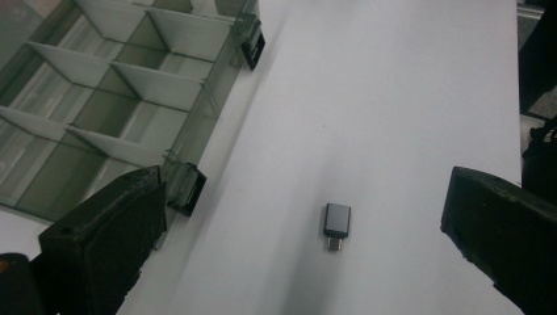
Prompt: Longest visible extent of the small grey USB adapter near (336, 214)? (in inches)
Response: around 1.0 in

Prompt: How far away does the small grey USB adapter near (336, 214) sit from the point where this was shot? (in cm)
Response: That's 17.2 cm.

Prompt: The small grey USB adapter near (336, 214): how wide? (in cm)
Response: It's about 1.4 cm across.

